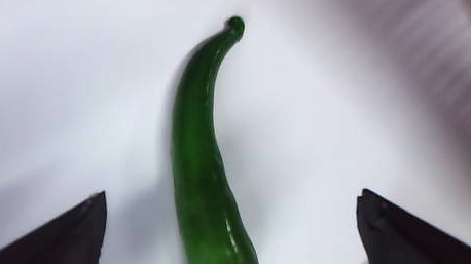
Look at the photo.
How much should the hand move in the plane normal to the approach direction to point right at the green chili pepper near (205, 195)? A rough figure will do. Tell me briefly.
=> Move the gripper 1 centimeter left and 4 centimeters down.
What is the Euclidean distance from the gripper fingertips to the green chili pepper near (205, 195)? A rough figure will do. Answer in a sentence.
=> The straight-line distance between the gripper tips and the green chili pepper near (205, 195) is 9 centimeters.
